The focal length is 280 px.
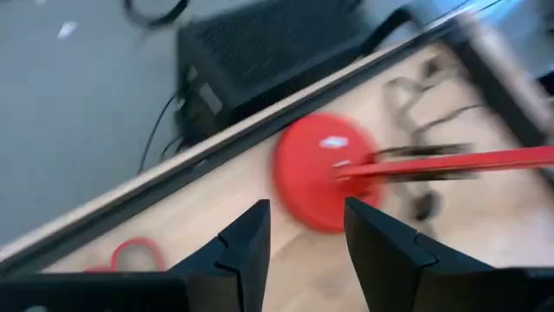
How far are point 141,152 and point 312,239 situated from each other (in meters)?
0.846

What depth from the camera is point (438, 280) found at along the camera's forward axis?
51 millimetres

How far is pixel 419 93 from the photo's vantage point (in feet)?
1.504

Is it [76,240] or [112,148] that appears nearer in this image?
[76,240]

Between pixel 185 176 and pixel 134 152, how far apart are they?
0.798m

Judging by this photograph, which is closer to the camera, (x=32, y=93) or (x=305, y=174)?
(x=305, y=174)

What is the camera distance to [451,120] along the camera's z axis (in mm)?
470

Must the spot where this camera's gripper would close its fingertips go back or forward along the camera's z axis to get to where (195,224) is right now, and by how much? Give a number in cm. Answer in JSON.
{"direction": "forward", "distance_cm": 17.2}

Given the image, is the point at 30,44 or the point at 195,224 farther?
the point at 30,44

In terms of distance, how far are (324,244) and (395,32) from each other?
1.251 ft

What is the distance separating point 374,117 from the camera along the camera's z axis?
0.411 meters

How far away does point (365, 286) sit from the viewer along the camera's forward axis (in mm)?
85

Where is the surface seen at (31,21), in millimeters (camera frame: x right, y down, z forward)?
(-885, -492, 992)

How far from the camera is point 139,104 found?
1032mm

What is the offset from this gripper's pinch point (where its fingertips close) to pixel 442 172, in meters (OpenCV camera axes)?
(0.134, -0.007, 0.135)

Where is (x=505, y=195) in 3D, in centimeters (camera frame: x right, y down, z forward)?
(37.8, 6.1, 46.1)

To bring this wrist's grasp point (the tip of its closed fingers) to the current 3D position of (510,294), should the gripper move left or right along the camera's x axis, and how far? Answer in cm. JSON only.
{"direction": "right", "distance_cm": 2.0}

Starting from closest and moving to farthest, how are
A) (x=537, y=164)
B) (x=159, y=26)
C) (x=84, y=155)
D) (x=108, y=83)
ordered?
1. (x=537, y=164)
2. (x=84, y=155)
3. (x=108, y=83)
4. (x=159, y=26)

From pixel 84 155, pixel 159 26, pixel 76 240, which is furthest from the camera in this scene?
pixel 159 26

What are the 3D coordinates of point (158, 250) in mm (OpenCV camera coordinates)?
(-114, 87, 264)

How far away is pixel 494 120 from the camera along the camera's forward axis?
1.676ft

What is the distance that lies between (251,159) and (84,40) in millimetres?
1096

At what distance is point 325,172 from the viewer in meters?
0.318

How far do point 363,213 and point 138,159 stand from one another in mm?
1015

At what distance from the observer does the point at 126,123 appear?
0.995 meters

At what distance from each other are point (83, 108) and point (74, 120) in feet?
0.171

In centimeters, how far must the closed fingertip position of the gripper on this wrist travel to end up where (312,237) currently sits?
22.5
